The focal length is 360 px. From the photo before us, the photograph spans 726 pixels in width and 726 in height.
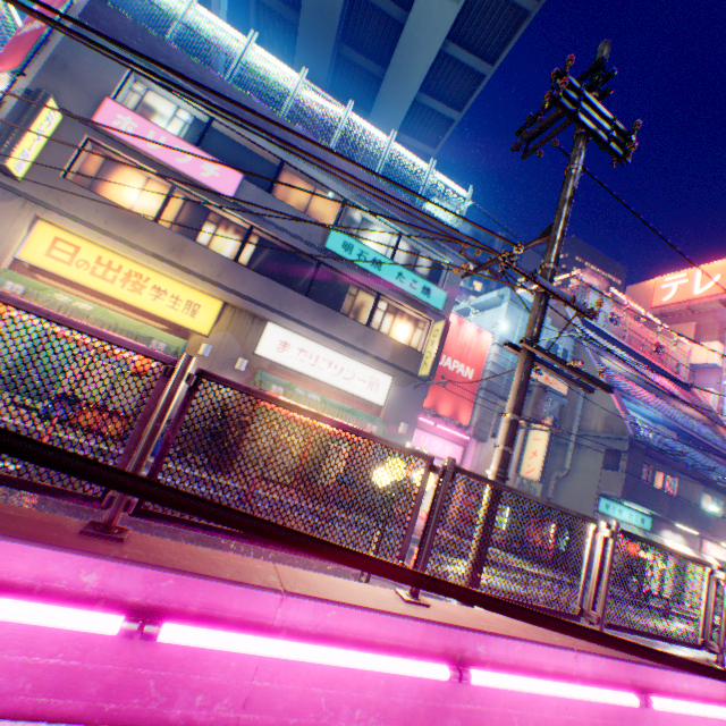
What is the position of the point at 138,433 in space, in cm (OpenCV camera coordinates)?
(-166, 53, 270)

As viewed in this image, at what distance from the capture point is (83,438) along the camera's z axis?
31.2 ft

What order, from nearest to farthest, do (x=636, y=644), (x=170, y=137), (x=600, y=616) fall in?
(x=636, y=644)
(x=600, y=616)
(x=170, y=137)

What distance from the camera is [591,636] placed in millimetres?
1128

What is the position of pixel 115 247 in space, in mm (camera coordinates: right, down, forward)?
(-7826, -3635, 11461)

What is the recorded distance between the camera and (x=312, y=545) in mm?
826

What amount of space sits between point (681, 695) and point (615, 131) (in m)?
7.89

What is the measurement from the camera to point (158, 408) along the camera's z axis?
2594 millimetres

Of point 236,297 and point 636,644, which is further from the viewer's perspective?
point 236,297

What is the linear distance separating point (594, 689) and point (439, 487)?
2256 mm

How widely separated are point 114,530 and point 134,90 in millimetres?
16029

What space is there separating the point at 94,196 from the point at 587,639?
49.2 feet

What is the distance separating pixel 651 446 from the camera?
19312mm

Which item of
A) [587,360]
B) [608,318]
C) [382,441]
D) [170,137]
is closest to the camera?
[382,441]

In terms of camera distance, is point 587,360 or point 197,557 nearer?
point 197,557

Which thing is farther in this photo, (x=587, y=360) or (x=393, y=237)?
(x=587, y=360)

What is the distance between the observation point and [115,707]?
2107 mm

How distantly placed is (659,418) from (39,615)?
2954 cm

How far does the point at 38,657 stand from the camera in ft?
6.56

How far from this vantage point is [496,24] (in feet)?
61.9

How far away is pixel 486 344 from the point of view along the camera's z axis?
18859 mm

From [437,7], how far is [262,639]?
2477 centimetres

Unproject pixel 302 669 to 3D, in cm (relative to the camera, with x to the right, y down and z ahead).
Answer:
(-42, 213, 252)
